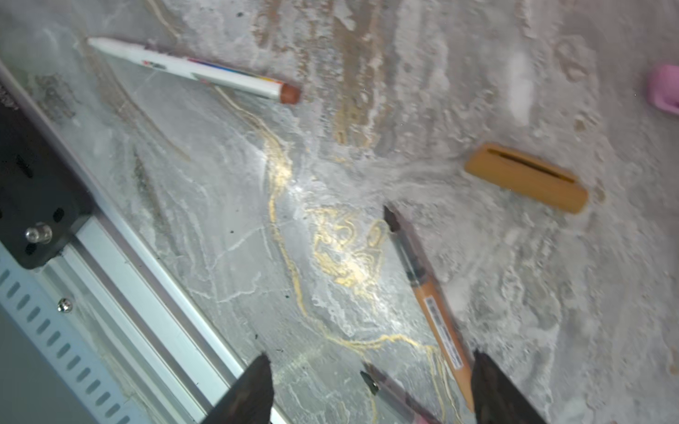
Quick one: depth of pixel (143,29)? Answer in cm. 18.7
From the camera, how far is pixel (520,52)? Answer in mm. 140
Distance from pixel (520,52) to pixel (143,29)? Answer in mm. 209
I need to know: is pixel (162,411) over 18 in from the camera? Nope
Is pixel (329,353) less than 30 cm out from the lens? Yep
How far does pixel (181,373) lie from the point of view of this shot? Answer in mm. 235
